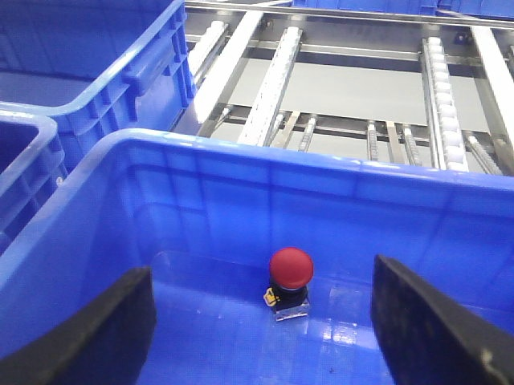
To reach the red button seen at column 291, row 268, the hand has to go right.
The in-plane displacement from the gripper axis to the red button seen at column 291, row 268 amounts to 2.9cm to the right and 11.2cm down.
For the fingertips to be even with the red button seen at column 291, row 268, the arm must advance 18.6cm.
